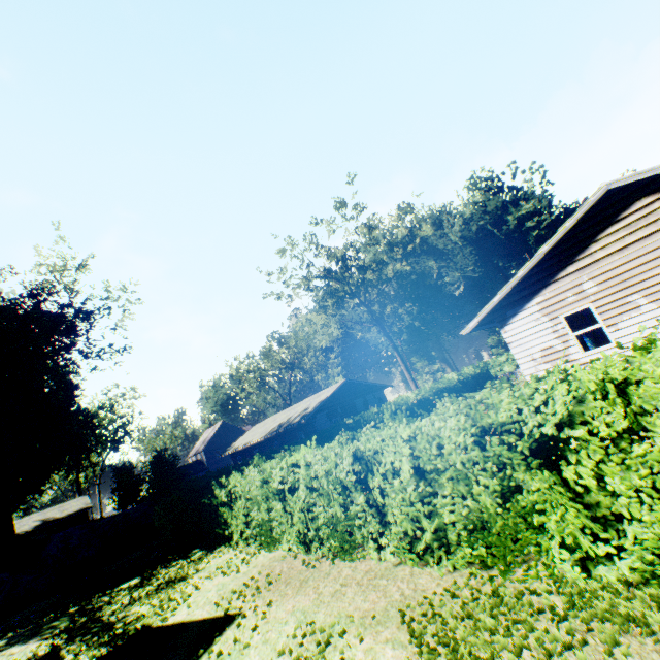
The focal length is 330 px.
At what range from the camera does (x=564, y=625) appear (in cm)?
345

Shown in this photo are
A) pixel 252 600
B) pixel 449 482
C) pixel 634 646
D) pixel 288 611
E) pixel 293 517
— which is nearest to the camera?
pixel 634 646

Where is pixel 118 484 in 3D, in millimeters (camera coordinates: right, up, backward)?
(-26209, -19067, -40812)

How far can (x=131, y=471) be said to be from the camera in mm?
43125

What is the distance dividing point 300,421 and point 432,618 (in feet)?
82.1

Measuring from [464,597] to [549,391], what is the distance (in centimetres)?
312

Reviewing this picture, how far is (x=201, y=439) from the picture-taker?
72625 mm

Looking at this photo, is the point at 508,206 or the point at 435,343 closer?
the point at 508,206

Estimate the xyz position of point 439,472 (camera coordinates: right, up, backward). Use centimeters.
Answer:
(183, -238, -551)

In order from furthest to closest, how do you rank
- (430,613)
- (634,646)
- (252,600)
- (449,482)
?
1. (252,600)
2. (449,482)
3. (430,613)
4. (634,646)

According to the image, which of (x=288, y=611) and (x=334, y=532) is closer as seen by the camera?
(x=288, y=611)

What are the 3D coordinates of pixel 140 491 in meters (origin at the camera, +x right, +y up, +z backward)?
(-24.80, -21.15, -43.25)

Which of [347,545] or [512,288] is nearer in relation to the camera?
[347,545]

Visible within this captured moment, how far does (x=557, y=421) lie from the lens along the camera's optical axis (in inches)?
161

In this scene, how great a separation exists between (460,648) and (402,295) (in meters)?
65.1

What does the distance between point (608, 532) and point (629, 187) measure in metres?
11.3

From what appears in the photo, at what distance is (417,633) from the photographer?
164 inches

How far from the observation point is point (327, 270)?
119 feet

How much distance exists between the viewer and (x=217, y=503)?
12.8 metres

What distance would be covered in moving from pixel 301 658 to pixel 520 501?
12.1 feet

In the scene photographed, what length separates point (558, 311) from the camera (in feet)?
39.5

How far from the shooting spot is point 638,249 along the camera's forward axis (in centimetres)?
1030

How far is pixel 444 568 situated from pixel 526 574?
1.44m
